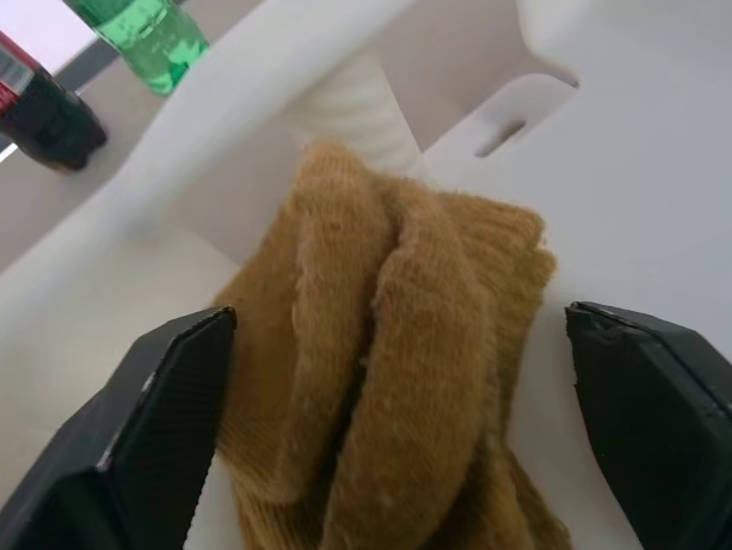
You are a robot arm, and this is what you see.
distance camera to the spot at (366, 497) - 64 millimeters
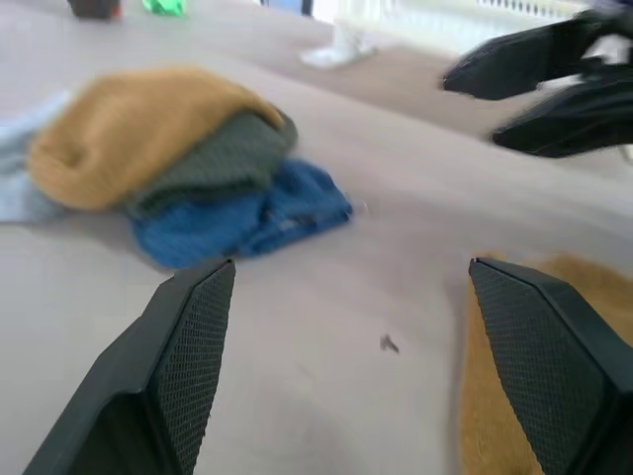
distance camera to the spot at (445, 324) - 171 millimeters
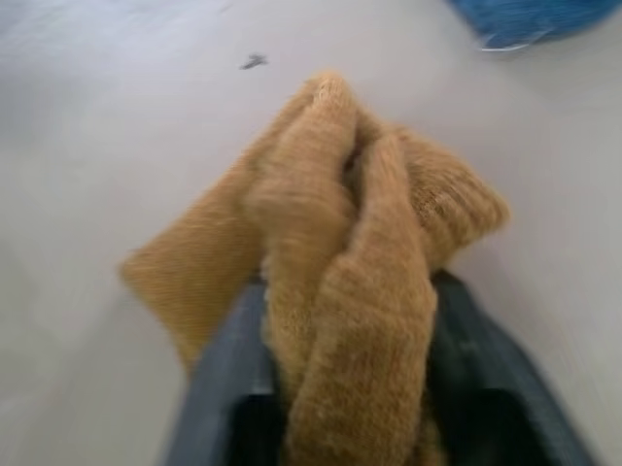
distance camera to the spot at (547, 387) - 58 millimeters
